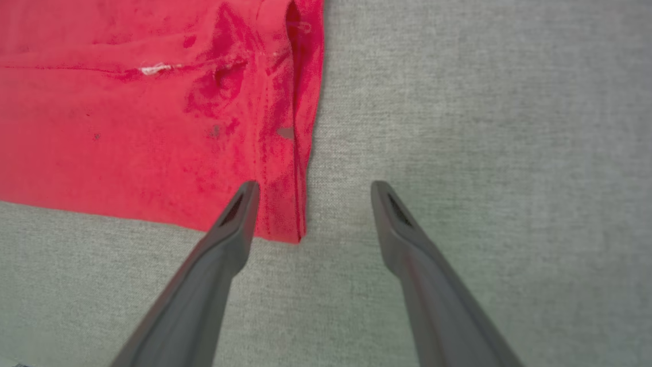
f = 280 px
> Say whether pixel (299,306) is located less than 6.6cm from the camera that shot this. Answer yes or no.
No
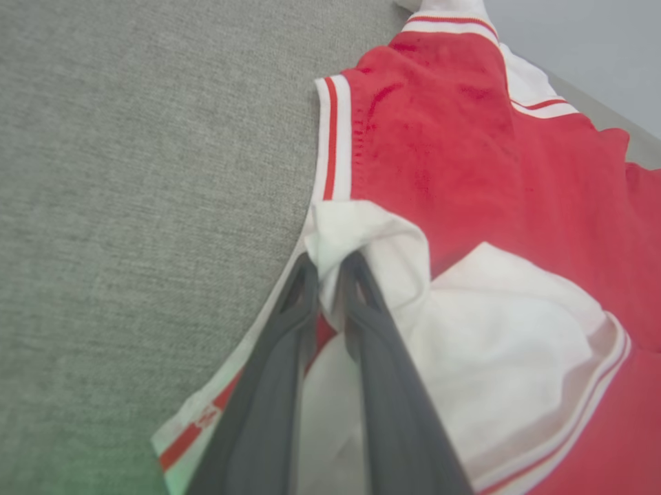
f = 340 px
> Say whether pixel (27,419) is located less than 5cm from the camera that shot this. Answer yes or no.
No
